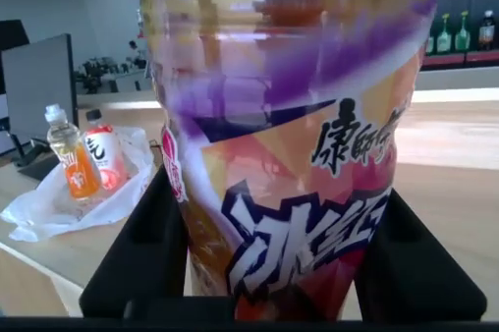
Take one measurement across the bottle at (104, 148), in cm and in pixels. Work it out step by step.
Actual span ~ 5.8 cm
Endpoints: (91, 154), (118, 144)
Apparent span = sqrt((118 - 91)**2 + (154 - 144)**2) = 29 px
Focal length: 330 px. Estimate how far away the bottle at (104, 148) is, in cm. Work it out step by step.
Depth = focal length * actual span / apparent span = 330 * 5.8 / 29 = 66.0 cm
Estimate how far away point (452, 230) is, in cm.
42.8
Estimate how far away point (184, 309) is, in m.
0.063
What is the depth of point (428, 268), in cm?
7.3
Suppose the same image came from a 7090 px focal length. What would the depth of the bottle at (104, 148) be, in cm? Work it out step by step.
Depth = focal length * actual span / apparent span = 7090 * 5.8 / 29 = 1418.0 cm
